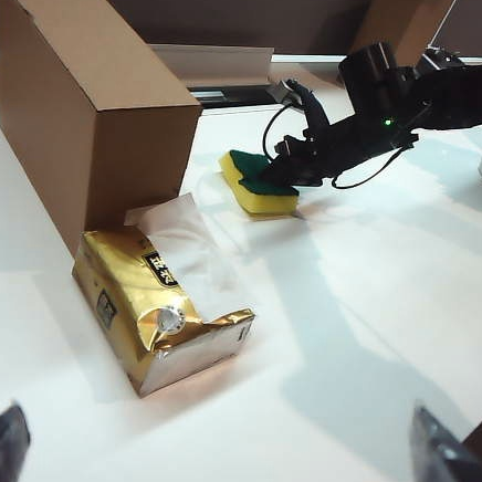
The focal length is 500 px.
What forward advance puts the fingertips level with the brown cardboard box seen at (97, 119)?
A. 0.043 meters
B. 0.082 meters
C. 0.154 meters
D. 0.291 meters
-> D
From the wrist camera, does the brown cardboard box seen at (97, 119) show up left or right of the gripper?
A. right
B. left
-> B
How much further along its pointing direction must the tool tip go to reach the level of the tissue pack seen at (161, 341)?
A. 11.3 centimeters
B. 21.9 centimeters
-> B
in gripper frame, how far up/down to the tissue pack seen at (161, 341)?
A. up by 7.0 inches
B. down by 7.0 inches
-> B
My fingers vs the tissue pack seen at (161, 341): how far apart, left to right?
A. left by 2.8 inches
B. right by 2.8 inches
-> A
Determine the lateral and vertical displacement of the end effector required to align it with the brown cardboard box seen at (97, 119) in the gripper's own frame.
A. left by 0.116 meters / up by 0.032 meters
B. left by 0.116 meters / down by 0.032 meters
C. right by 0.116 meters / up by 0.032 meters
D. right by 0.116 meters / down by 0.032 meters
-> B
